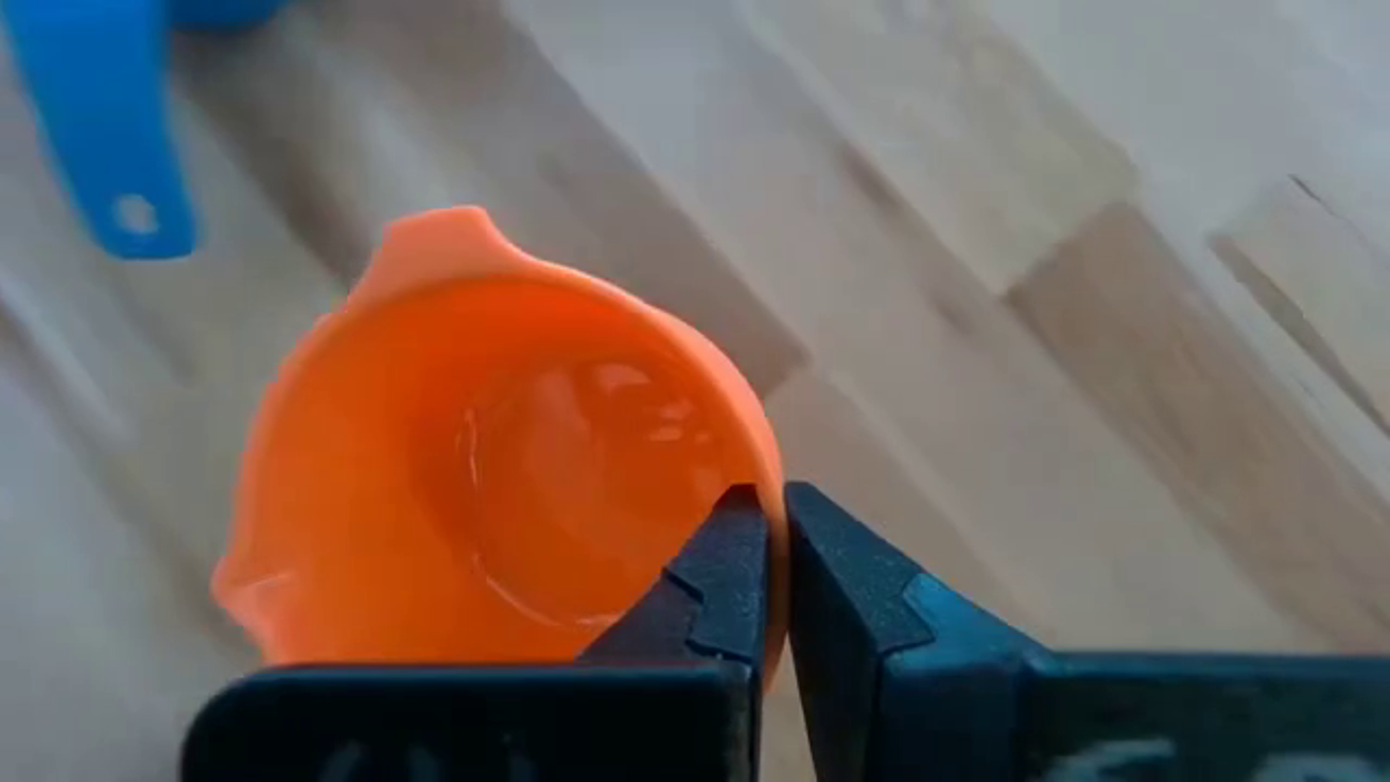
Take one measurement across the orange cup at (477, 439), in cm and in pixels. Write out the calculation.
Real size ~ 7.7 cm
Endpoints: (252, 433), (773, 447)
Size in the image = sqrt((773 - 252)**2 + (447 - 433)**2) = 521 px
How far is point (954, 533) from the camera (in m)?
0.18
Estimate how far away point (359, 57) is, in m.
0.20
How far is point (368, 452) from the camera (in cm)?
12.3
